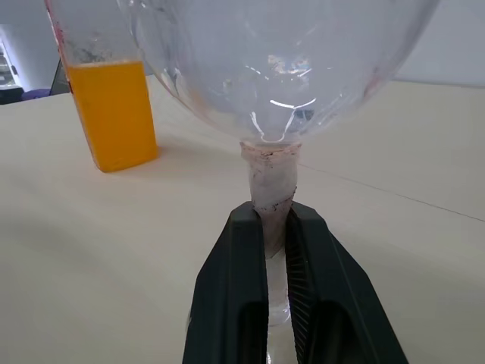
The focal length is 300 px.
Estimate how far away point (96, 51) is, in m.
0.21
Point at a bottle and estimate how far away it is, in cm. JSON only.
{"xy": [100, 56], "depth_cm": 21.7}
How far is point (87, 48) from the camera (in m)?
0.21
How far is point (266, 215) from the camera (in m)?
0.08
